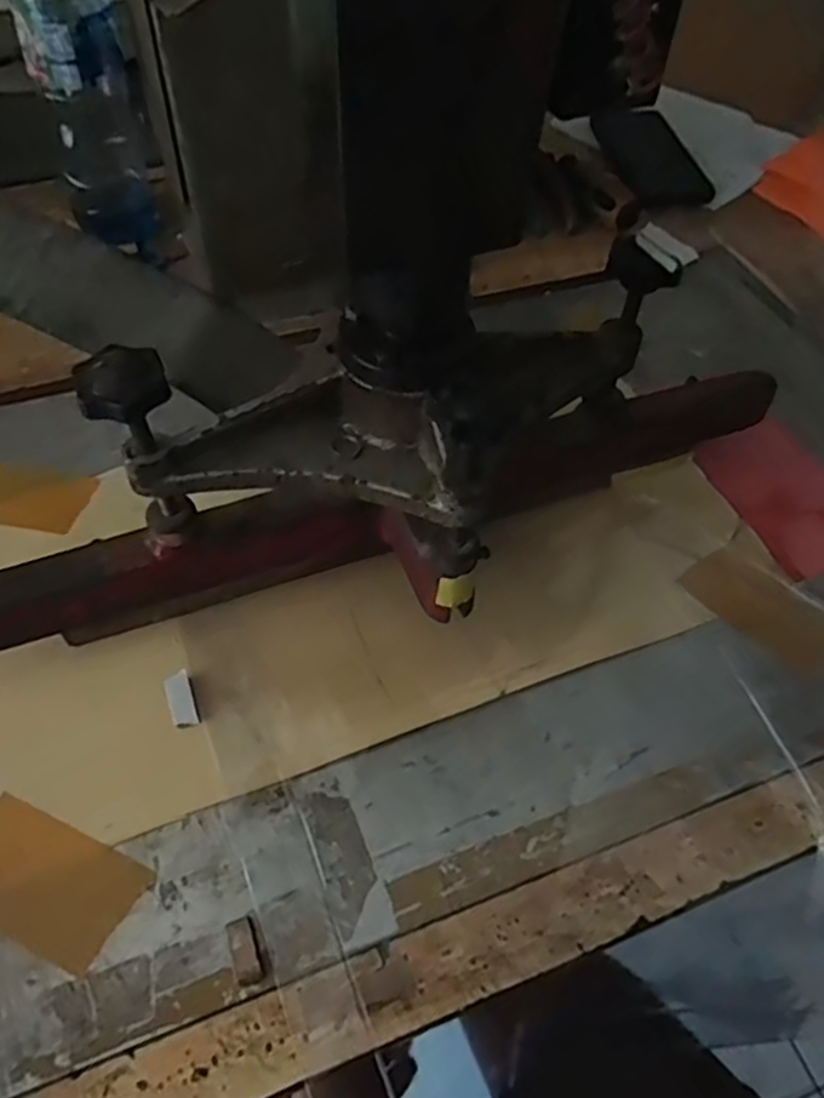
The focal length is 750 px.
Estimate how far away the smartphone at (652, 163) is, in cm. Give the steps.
Edge pixels: (612, 109), (683, 206)
Physical size across the line of sight ≈ 11.8 cm
Size in the image = √((683 − 612)² + (206 − 109)²) = 120 px
Depth = focal length × physical size / size in the image = 750 × 11.8 / 120 = 73.8 cm
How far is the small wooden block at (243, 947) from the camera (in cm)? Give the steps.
Edge pixels: (237, 919), (252, 986)
Physical size across the line of sight ≈ 2.9 cm
Size in the image = √((252 − 237)² + (986 − 919)²) = 69 px
Depth = focal length × physical size / size in the image = 750 × 2.9 / 69 = 31.5 cm
